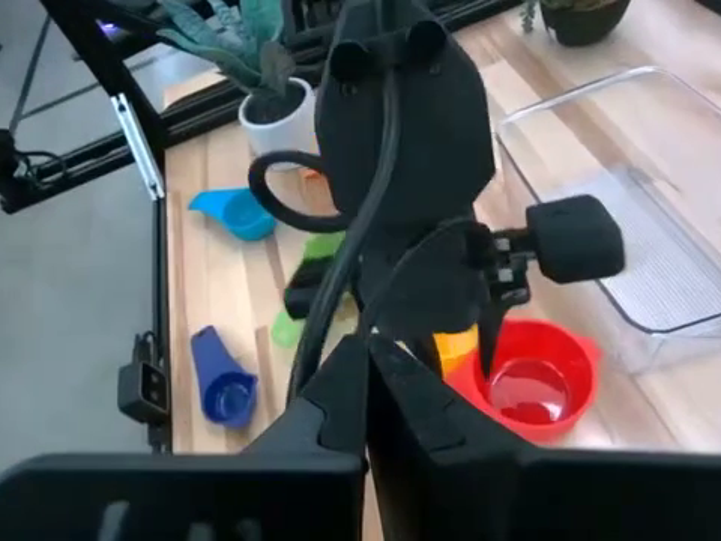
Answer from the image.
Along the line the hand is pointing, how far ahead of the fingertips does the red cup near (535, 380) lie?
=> 23.8 centimetres
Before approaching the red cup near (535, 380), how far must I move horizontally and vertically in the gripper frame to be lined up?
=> 16.7 centimetres right / 16.3 centimetres down
